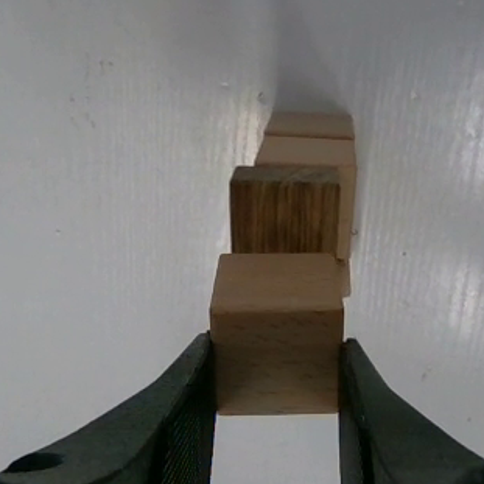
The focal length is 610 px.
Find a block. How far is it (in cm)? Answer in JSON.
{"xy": [277, 310], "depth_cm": 13.4}
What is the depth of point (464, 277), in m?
0.255
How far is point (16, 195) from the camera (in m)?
0.246
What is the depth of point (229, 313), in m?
0.134
